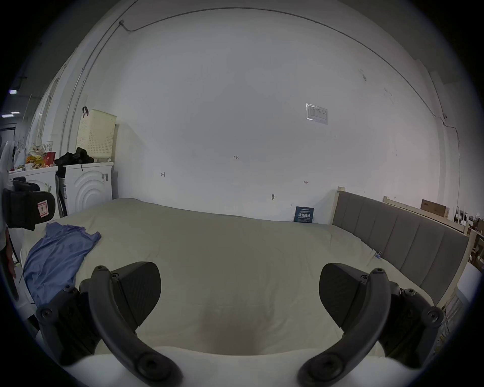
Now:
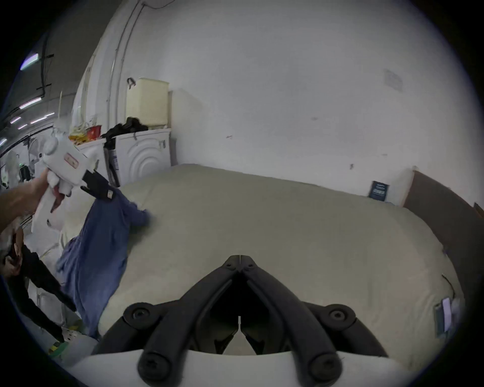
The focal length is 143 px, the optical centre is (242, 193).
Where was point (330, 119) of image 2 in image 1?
[251, 156]
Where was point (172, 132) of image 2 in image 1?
[115, 165]
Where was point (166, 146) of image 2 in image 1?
[108, 179]
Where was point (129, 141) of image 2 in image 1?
[77, 172]
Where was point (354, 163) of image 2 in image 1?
[274, 194]
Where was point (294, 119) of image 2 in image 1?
[218, 158]
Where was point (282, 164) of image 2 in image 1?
[208, 199]
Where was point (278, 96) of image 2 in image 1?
[205, 137]
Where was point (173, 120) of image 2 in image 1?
[116, 154]
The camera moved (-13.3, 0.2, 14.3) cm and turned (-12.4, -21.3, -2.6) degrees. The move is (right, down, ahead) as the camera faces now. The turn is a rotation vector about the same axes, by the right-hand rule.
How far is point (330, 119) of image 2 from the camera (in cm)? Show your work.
Match in image 1: (251, 156)
Lens distortion: too large to triangulate
Depth by eye ≈ 78.1 cm
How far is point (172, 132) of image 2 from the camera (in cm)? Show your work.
Match in image 1: (115, 165)
Lens distortion: too large to triangulate
Depth by eye ≈ 131.8 cm
